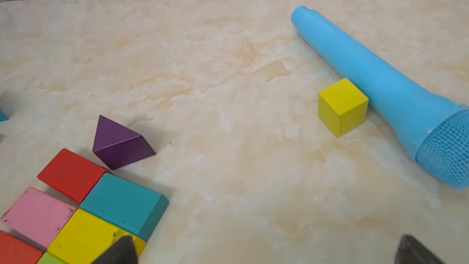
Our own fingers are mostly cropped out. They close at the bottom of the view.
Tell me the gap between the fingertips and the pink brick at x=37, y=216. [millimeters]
About 215mm
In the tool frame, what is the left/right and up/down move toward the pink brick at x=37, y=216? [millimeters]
Left by 180mm, down by 80mm
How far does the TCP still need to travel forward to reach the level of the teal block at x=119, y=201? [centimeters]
About 9.0cm
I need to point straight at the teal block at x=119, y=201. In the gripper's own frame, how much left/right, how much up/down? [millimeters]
Left by 114mm, down by 68mm
